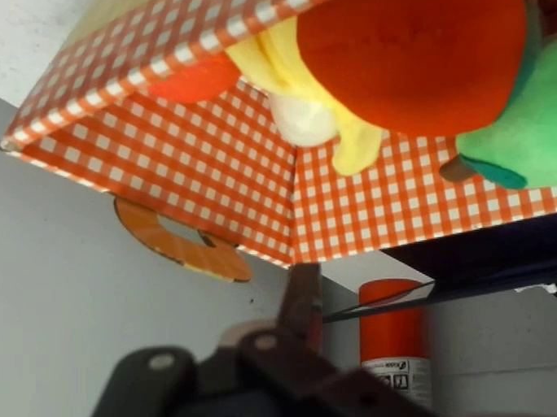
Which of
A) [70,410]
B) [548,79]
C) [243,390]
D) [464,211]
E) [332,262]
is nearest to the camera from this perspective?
[243,390]

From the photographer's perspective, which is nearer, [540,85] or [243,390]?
[243,390]

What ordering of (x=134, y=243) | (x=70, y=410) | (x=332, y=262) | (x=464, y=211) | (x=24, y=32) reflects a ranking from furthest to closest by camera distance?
(x=332, y=262)
(x=134, y=243)
(x=70, y=410)
(x=24, y=32)
(x=464, y=211)

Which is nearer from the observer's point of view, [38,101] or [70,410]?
[38,101]

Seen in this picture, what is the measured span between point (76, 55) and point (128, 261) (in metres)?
0.352

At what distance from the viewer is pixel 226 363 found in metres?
0.119

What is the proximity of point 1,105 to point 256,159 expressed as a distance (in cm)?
24.8

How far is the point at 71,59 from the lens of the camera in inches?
9.28

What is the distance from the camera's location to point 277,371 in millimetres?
107

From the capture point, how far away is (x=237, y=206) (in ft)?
1.071

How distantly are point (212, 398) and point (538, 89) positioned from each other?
167 mm

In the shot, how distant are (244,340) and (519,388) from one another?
0.711m

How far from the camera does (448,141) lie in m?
0.303

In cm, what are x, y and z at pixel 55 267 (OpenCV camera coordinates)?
(-17.4, 4.6, 50.4)

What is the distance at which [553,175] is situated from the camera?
0.228 metres

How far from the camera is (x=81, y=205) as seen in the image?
1.745ft

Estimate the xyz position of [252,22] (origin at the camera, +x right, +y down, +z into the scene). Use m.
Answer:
(-0.007, -0.051, 0.164)

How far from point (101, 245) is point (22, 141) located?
1.048 feet

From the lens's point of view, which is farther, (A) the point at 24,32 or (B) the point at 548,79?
(A) the point at 24,32

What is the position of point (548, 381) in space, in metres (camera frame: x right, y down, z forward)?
(0.336, 0.217, 0.709)

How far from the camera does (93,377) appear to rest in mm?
521

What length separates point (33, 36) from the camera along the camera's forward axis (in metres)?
0.331

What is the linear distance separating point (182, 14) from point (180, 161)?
0.115 meters
